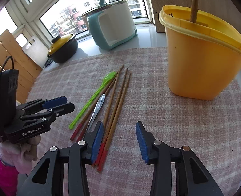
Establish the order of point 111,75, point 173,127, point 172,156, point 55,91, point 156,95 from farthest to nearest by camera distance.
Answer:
1. point 55,91
2. point 111,75
3. point 156,95
4. point 173,127
5. point 172,156

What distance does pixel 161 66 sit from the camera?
211 millimetres

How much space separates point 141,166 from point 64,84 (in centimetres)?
31.7

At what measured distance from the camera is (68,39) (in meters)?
0.325

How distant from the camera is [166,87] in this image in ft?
0.600

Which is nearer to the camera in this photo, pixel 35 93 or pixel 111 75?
pixel 111 75

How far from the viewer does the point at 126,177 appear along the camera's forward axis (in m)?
0.125

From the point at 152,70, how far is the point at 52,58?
16.46 inches

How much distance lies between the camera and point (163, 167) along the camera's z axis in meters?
0.049

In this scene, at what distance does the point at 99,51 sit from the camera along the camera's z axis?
323mm

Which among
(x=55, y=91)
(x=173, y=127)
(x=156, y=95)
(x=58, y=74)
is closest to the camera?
(x=173, y=127)

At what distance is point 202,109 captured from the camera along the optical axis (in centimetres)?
13.8

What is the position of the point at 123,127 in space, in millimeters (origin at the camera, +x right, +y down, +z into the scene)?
(6, 54, 171)

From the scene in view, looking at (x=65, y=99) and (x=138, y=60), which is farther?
(x=138, y=60)

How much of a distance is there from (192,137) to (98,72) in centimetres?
26.9

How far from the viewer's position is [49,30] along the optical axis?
1.388ft

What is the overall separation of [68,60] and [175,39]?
437 millimetres

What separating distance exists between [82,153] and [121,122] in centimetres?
11.6

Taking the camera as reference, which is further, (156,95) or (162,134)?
(156,95)

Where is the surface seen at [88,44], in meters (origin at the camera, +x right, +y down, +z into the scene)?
(-0.150, -0.248, 0.393)

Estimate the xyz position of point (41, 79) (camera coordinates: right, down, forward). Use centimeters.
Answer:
(-42.7, -10.0, 39.8)

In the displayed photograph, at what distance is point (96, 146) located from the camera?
77mm

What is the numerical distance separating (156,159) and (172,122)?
0.106 meters
